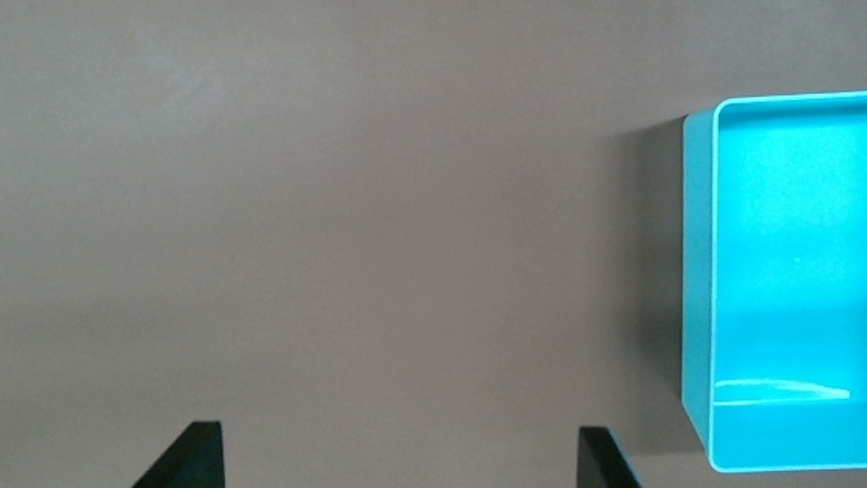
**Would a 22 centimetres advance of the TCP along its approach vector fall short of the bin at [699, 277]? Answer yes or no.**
Yes

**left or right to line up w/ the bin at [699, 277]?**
Right

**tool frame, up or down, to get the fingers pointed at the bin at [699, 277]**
Down

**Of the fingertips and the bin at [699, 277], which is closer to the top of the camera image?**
The bin at [699, 277]

